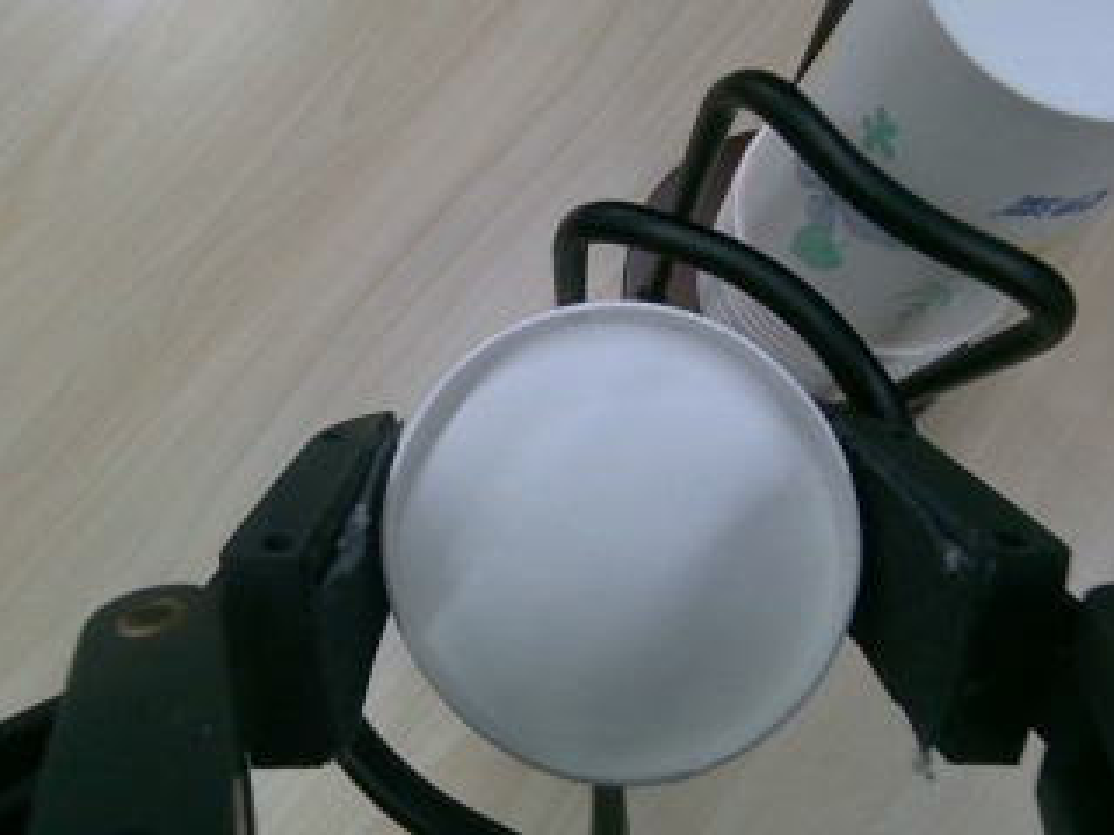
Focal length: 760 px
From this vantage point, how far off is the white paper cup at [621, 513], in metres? 0.083 m
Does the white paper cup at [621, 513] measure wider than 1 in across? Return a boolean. True
